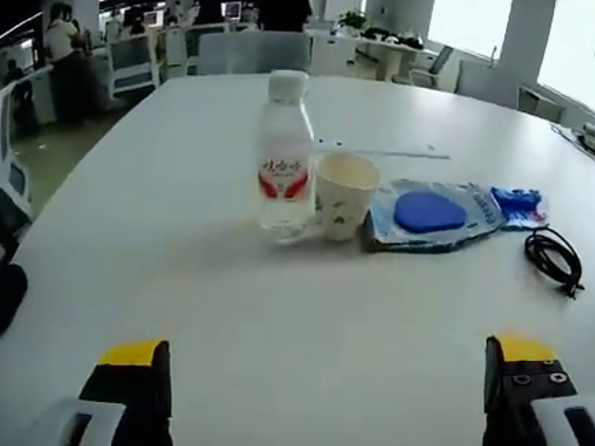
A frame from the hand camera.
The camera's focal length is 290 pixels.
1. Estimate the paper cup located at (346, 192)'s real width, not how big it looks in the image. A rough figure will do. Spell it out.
fifty-two millimetres
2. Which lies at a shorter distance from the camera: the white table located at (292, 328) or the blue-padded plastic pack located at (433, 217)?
the white table
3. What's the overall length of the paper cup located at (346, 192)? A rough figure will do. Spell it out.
ninety-nine millimetres
